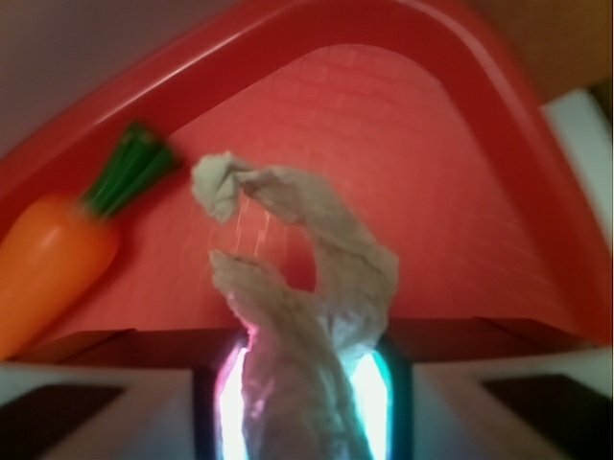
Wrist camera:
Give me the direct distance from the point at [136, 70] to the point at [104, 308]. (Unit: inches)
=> Around 3.2 inches.
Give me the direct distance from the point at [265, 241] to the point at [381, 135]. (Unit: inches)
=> Around 2.3 inches.
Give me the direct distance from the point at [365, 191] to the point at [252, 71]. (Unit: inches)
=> Around 2.3 inches.
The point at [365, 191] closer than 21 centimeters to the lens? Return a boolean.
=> True
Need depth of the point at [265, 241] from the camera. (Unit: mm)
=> Approximately 109 millimeters.
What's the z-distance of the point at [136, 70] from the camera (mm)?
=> I'd say 99 millimeters.
